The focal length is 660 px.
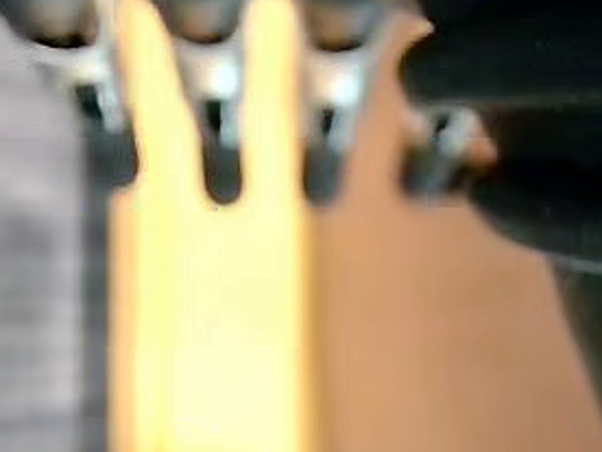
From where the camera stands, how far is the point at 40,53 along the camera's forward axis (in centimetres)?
12.7

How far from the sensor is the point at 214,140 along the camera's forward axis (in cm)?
16.3

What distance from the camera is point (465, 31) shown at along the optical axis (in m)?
0.069

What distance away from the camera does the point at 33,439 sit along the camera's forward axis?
57.8 cm

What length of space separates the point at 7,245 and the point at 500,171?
0.585 metres

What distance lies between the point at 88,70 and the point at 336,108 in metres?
0.054

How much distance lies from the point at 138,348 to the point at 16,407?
20.2cm

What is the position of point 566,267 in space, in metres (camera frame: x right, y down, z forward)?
(0.027, 0.005, 0.070)

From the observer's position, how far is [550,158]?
0.070m

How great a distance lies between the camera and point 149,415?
44.3 cm

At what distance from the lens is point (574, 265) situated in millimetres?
67

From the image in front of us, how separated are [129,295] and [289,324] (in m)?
0.130

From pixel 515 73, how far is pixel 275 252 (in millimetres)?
460

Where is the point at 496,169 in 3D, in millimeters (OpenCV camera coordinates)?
(22, -6, 79)

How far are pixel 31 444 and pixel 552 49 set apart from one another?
24.44 inches

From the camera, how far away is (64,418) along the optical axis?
601 millimetres

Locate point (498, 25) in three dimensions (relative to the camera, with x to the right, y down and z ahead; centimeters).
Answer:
(1.7, -1.7, 6.5)

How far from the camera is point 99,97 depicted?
144mm
